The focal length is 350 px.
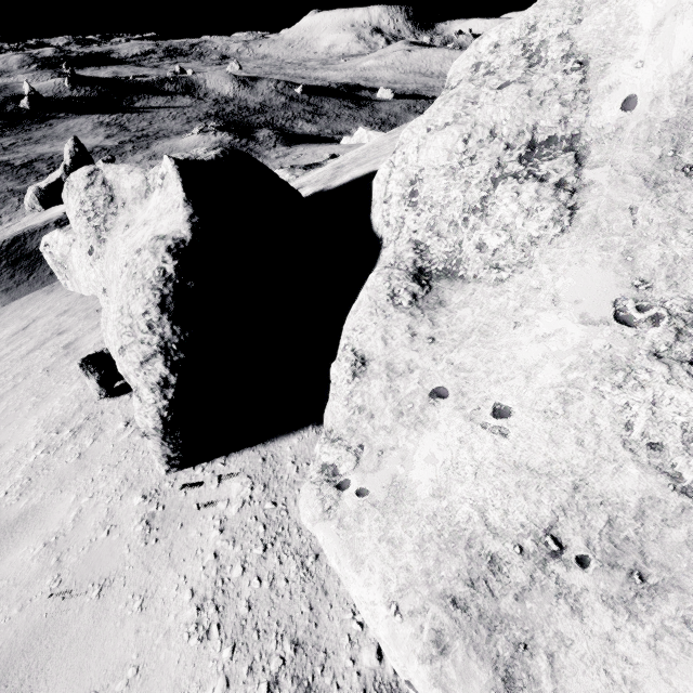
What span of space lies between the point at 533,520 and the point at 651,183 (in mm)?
1724

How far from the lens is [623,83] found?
1.78 metres

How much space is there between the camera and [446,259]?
7.29 feet

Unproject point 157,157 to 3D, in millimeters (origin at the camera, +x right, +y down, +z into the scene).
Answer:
(-23602, -23602, 43281)

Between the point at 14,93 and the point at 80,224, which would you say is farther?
the point at 14,93

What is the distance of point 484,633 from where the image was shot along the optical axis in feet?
3.90

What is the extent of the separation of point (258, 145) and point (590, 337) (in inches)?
2105

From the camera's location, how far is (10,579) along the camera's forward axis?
2.50m

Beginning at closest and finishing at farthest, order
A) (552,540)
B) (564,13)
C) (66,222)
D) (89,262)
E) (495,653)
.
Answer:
(495,653)
(552,540)
(564,13)
(89,262)
(66,222)

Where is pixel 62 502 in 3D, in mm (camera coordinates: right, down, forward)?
(-2485, 1368, 3029)

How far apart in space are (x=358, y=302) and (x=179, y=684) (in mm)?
2195

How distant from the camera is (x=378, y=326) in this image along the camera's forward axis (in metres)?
2.13

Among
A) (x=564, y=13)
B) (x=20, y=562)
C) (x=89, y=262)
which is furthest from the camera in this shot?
(x=89, y=262)

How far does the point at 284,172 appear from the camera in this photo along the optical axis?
9.48 metres

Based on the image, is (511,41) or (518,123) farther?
(511,41)

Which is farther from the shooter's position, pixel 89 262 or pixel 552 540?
pixel 89 262

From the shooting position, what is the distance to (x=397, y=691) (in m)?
1.37

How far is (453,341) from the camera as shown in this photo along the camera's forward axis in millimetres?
1932

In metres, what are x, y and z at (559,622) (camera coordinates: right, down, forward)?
(0.72, 0.94, 1.18)

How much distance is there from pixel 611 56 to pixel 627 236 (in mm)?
993

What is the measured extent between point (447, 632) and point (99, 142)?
231 ft

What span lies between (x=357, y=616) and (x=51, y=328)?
10.8 metres

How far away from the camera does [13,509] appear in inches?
126
